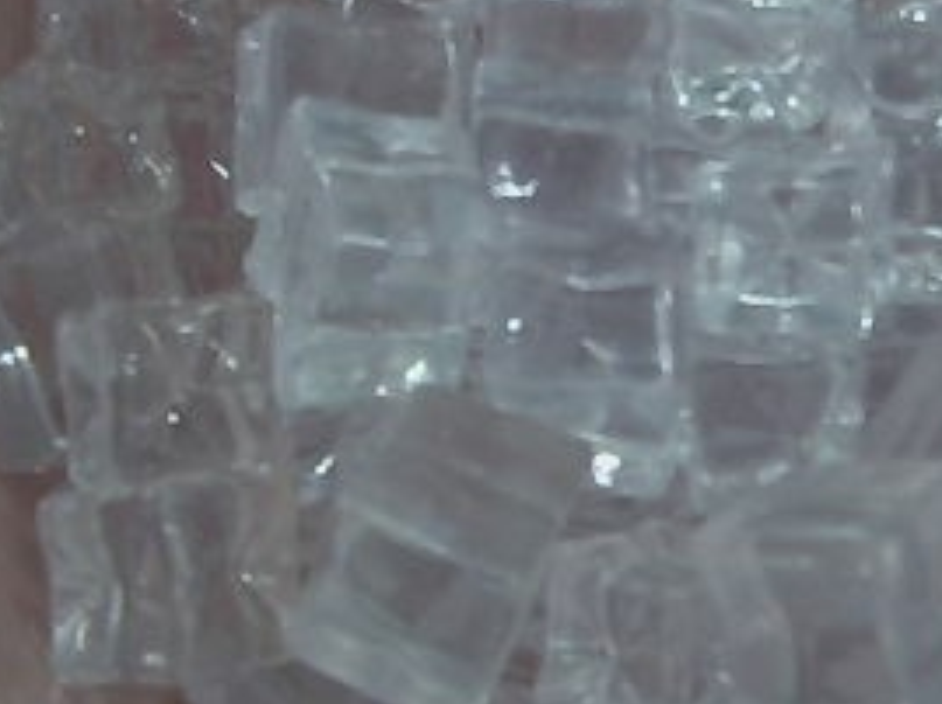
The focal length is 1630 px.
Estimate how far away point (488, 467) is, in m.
0.164
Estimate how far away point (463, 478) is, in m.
0.163
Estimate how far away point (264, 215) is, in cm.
18.2
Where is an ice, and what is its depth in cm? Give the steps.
Pixel: (449, 492)
Opposite edges: (371, 691), (484, 408)
Apparent size = √((484 − 371)² + (691 − 408)²) = 305 px
Actual size ≈ 3.0 cm
Depth = focal length × actual size / apparent size = 1630 × 3.0 / 305 = 16.0 cm
